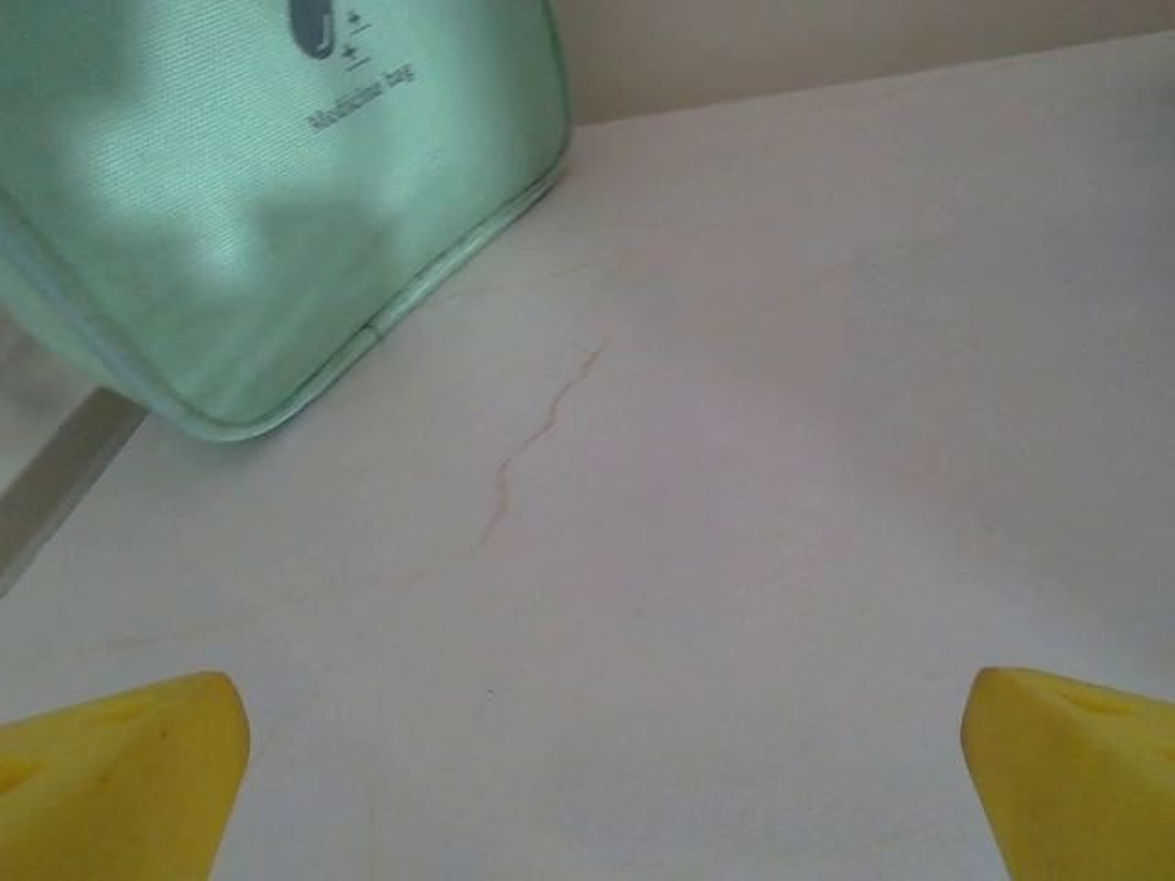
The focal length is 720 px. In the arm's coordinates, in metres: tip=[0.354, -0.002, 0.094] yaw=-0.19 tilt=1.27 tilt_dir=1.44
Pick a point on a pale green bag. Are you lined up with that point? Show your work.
Pale green bag: at (276, 202)
Going straight down, the gripper lands: below the picture
Error right in the picture ≈ -0.115 m
Error up in the picture ≈ 0.198 m
Picture right, in the arm's axes = (cos(yaw), sin(yaw)) = (cos(-0.19), sin(-0.19)) = (0.982, -0.189)
Picture up, in the arm's axes = (-sin(yaw), cos(yaw)) = (0.189, 0.982)
Move = error right × picture right + error up × picture up = -0.115 × (0.982, -0.189) + 0.198 × (0.189, 0.982) = (-0.076, 0.216) m
Target = tip + move = (0.354, -0.002) + (-0.076, 0.216) = (0.278, 0.214) m
Distance to move = √((-0.076)² + 0.216²) = 0.229 m
Lined up (within 0.02 m)? 0.229 ≥ 0.02, so no
